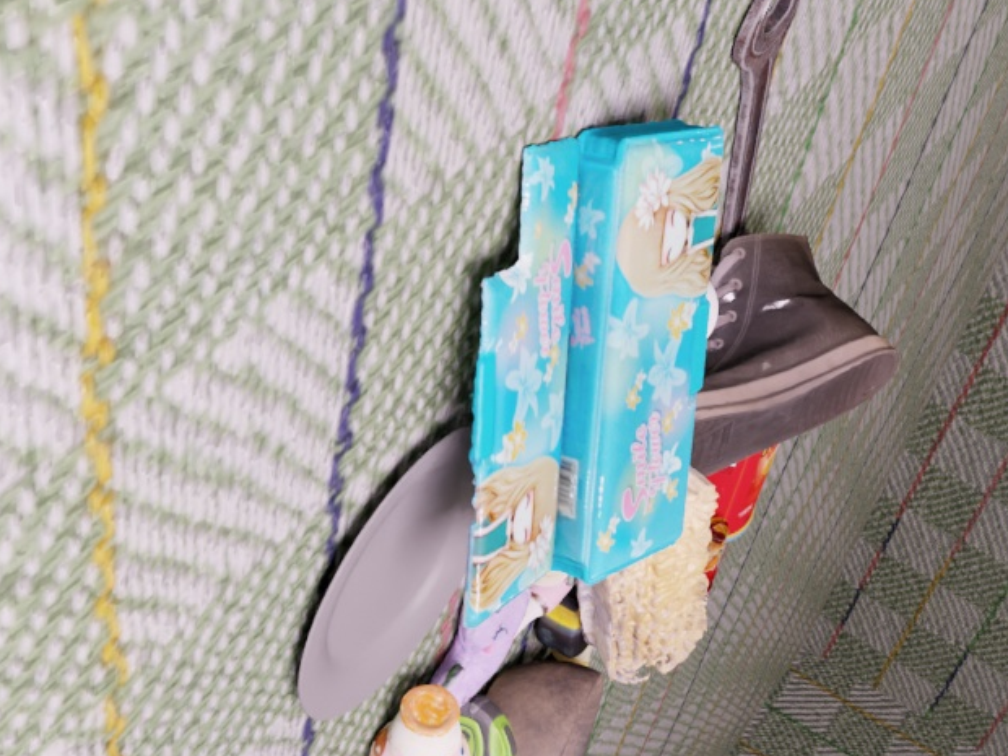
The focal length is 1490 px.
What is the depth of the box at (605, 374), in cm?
73.0
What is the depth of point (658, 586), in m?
0.97
